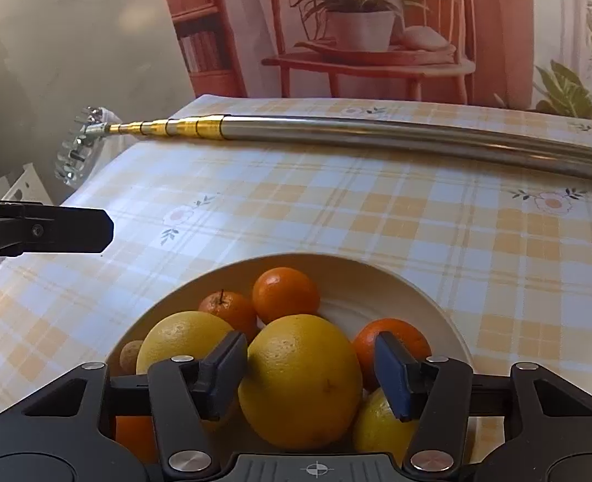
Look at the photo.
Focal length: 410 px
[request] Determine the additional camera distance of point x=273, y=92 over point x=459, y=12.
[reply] approx. 32.8 cm
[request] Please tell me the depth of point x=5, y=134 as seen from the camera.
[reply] approx. 115.6 cm
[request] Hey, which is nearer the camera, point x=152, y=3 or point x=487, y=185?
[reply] point x=487, y=185
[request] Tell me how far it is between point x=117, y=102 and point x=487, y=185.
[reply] approx. 124.6 cm
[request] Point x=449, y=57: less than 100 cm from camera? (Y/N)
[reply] Y
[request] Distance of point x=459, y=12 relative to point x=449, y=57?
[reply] approx. 9.2 cm
